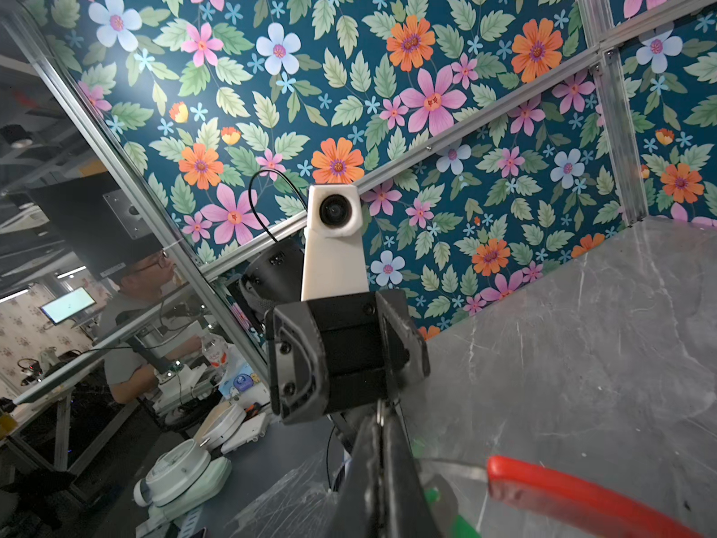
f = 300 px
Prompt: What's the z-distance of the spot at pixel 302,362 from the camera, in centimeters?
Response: about 17.9cm

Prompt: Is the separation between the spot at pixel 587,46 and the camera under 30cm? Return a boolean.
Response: false

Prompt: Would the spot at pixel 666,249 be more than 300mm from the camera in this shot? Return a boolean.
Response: true

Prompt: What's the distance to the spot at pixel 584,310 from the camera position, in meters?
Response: about 0.559m

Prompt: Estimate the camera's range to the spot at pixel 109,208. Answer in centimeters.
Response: about 75.5cm

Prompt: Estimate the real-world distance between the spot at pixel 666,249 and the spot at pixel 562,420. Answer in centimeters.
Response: about 43.9cm

